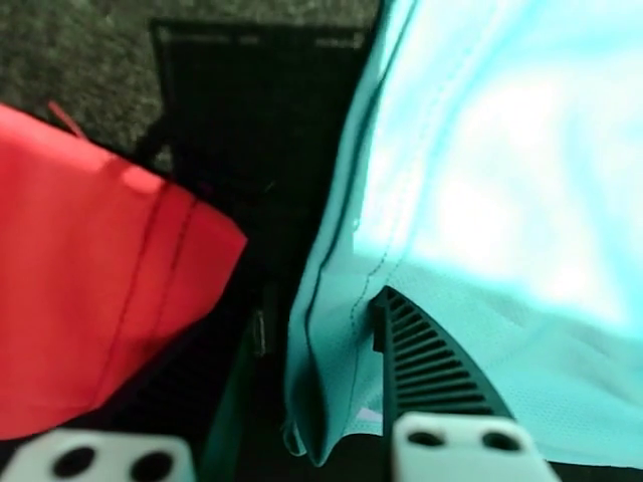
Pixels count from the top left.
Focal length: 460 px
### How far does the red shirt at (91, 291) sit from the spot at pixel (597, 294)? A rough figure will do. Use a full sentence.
Measured point to point, the spot at pixel (597, 294) and the red shirt at (91, 291) are 128 mm apart.

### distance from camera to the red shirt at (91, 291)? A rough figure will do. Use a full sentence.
Looking through the camera, the red shirt at (91, 291) is about 101 mm away.

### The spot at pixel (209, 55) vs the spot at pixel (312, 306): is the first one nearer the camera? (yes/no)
Yes

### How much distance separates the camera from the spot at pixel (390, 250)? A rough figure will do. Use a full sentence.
Looking through the camera, the spot at pixel (390, 250) is about 114 mm away.

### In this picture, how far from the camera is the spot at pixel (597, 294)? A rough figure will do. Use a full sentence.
From where the picture was taken, the spot at pixel (597, 294) is about 124 mm away.

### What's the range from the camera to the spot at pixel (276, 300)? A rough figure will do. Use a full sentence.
The spot at pixel (276, 300) has a depth from the camera of 127 mm.

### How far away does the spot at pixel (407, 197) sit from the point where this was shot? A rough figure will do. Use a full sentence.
From the viewpoint of this photo, the spot at pixel (407, 197) is 107 mm away.

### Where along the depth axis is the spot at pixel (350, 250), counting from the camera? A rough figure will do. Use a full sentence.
The spot at pixel (350, 250) is at a depth of 111 mm.

